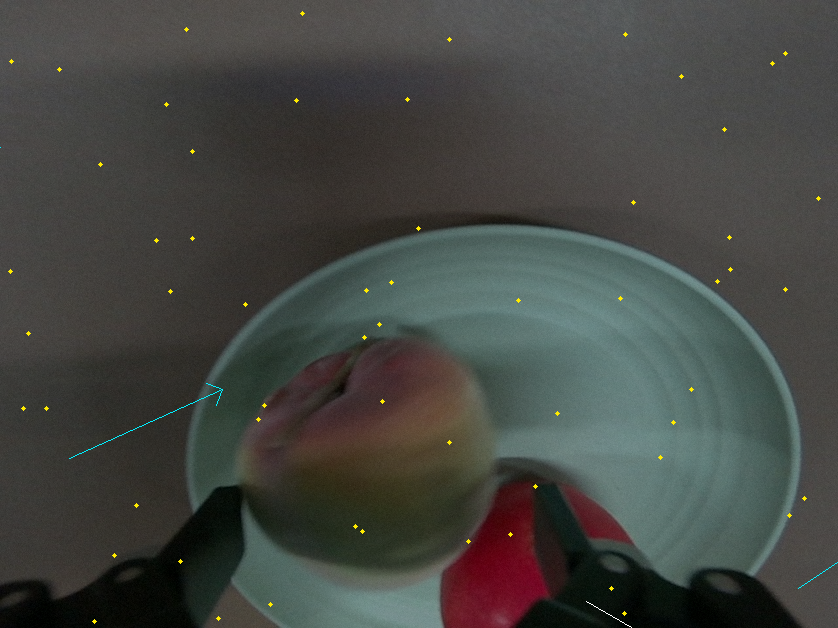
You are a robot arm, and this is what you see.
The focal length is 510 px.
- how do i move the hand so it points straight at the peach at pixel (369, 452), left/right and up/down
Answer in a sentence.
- The horizontal and vertical correction to target the peach at pixel (369, 452) is 0.1 inches left and 1.1 inches up.
